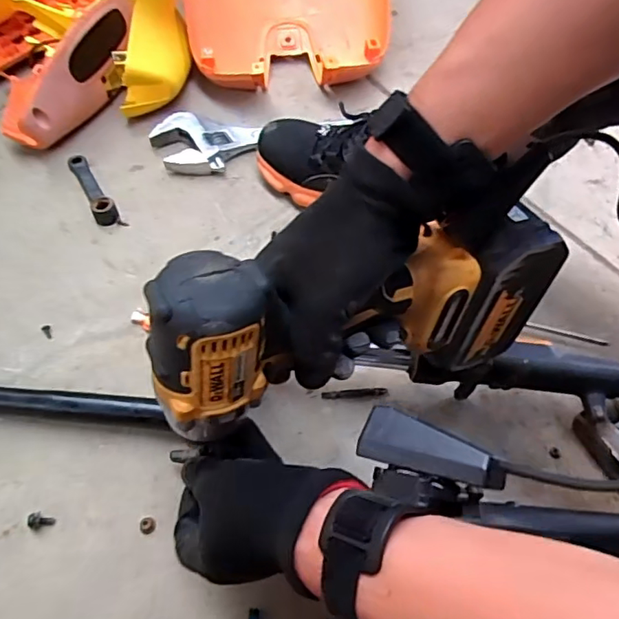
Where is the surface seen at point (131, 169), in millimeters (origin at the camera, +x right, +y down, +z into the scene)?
(-226, -178, 692)

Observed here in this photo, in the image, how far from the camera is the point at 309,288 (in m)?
0.286

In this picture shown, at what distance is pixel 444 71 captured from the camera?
250mm

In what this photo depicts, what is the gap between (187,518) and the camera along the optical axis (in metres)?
0.371

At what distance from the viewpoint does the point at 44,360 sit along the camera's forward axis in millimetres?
540

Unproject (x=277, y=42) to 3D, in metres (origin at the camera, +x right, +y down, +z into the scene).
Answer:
(-0.047, -0.394, 0.803)

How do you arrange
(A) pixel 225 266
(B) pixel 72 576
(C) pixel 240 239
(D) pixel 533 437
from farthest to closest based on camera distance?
(C) pixel 240 239 → (D) pixel 533 437 → (B) pixel 72 576 → (A) pixel 225 266

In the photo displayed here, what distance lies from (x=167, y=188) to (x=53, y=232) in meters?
0.142

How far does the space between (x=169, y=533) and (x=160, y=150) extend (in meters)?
0.466

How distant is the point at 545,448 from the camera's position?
0.495m

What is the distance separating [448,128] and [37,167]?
600mm

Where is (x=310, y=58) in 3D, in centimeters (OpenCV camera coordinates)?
(0.2, -37.1, 80.6)

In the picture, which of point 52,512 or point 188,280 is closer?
point 188,280

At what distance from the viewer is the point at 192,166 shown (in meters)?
0.670

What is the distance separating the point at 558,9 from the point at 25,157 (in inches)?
26.06

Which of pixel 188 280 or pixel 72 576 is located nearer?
pixel 188 280

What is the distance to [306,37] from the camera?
0.800m

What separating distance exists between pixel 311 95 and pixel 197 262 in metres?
0.576

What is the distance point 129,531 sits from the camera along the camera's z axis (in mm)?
455

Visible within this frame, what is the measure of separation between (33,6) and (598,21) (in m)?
0.711

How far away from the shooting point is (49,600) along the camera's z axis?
43.0 cm

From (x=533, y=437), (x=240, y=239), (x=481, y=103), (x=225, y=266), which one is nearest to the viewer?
(x=481, y=103)
